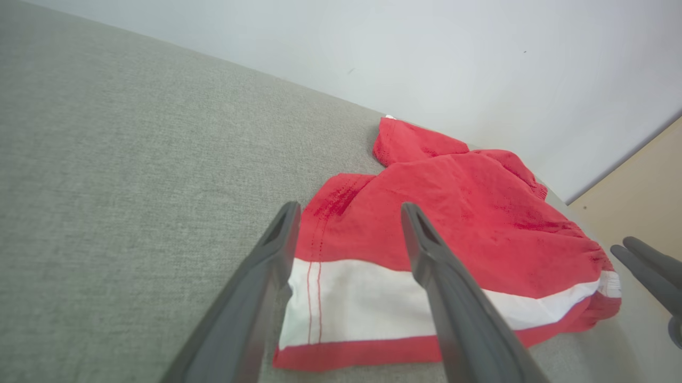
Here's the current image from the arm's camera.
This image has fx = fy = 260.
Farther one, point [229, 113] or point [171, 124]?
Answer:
Point [229, 113]
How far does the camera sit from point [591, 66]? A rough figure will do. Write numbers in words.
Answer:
Twenty-six inches
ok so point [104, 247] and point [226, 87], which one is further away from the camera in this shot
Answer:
Point [226, 87]
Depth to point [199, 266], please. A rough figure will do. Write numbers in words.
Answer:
Five inches
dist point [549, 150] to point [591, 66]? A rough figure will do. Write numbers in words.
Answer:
Eleven inches
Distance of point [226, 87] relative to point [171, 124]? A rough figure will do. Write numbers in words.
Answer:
Four inches
